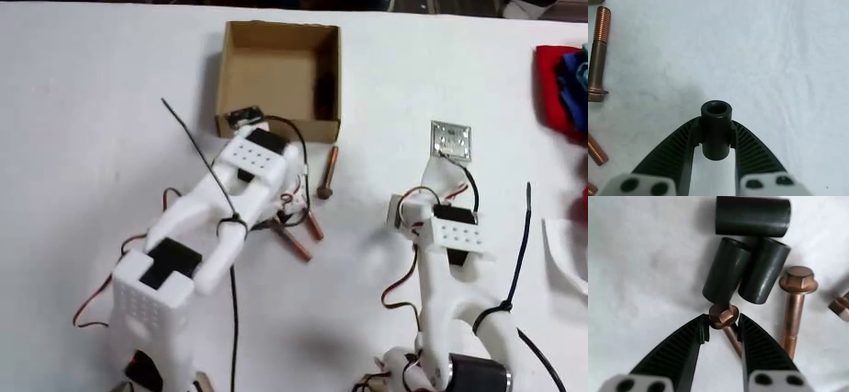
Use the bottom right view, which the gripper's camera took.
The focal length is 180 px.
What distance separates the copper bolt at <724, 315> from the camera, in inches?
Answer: Roughly 5 inches
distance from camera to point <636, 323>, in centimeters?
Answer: Roughly 14 centimeters
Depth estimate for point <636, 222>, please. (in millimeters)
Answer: Roughly 111 millimeters
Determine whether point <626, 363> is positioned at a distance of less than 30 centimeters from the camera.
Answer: Yes
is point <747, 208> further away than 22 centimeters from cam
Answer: No
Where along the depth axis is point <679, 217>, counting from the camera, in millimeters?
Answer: Roughly 110 millimeters
